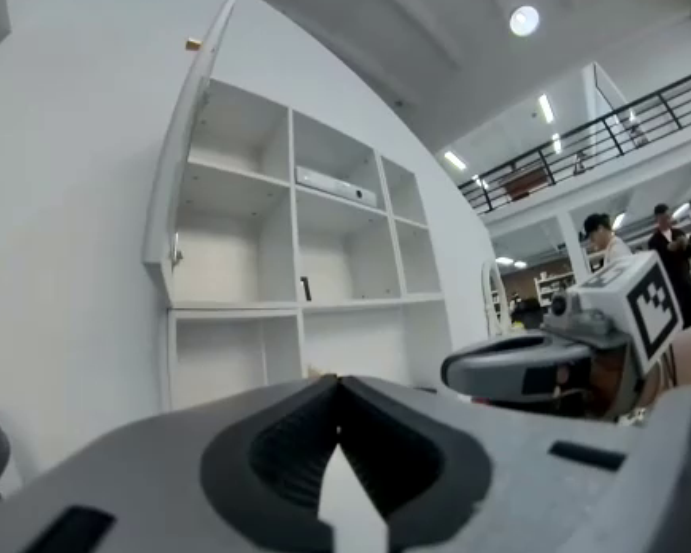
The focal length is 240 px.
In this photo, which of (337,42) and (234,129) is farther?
(337,42)

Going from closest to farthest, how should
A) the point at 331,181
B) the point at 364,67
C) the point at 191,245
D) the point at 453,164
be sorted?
1. the point at 191,245
2. the point at 331,181
3. the point at 364,67
4. the point at 453,164

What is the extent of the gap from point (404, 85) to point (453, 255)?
457.5 centimetres

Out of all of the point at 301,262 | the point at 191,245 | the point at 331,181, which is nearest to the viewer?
the point at 191,245

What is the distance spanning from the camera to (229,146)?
2.417 feet

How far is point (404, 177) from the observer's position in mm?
1112

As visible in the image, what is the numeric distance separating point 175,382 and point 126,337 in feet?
0.778

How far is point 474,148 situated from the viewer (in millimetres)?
5046

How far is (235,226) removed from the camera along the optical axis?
0.708 m

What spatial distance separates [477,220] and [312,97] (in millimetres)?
2229

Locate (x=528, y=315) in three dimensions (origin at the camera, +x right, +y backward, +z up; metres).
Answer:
(2.645, -3.007, -0.601)

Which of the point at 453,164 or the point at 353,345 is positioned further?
the point at 453,164

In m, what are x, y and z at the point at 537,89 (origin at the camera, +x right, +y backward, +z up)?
(4.129, -3.417, 3.872)

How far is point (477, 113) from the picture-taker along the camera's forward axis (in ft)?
13.579

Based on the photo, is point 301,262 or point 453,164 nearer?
point 301,262

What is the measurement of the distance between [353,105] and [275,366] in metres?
1.631

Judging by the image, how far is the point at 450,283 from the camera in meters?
1.562

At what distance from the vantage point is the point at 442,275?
1513 millimetres

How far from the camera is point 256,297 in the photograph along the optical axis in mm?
711

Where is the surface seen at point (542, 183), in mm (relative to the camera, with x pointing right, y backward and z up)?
(3690, -3551, 1671)

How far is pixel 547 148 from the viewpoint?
347.1cm

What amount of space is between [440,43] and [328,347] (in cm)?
549.7

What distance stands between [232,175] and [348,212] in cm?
39.6
